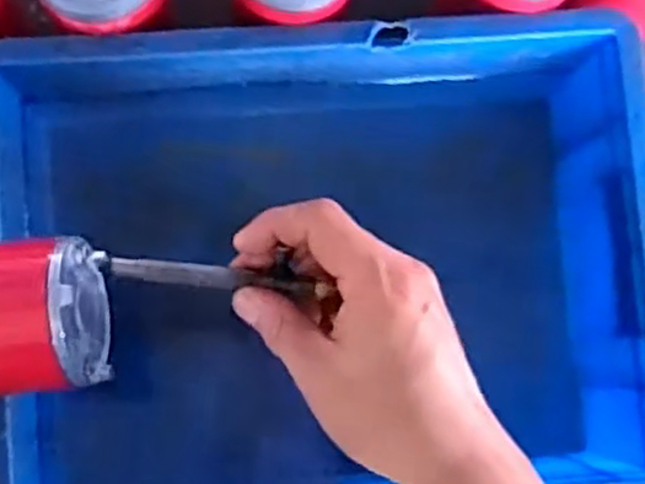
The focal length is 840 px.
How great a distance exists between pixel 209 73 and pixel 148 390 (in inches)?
8.96

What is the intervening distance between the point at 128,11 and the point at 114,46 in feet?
0.09

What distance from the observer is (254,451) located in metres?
0.61

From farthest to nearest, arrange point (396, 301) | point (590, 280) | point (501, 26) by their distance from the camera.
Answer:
point (590, 280) → point (501, 26) → point (396, 301)

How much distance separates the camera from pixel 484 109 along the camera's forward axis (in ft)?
1.97

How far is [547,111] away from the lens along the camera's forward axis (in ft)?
1.99

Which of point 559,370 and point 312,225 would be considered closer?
point 312,225

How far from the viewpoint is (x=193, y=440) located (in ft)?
1.98

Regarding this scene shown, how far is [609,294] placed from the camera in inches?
21.70

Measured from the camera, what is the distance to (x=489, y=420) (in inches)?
14.59

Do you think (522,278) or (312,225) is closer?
(312,225)

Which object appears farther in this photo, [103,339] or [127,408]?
[127,408]

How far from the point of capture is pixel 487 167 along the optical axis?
610 millimetres

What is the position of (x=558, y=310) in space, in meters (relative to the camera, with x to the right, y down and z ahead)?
(0.173, 0.051, 0.618)

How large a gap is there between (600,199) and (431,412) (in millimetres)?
258

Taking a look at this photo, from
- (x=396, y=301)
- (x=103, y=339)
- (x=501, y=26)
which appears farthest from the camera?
(x=501, y=26)

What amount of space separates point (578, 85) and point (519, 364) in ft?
0.67

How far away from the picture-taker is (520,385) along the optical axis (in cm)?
61.9

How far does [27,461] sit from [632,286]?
0.38m

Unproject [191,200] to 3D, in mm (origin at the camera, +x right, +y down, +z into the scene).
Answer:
(-94, -29, 603)

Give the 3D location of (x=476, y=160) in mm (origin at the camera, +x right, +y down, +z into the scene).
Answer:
(110, -58, 609)

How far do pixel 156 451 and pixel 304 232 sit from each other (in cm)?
28.4

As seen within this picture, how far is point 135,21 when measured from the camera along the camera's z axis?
19.44 inches
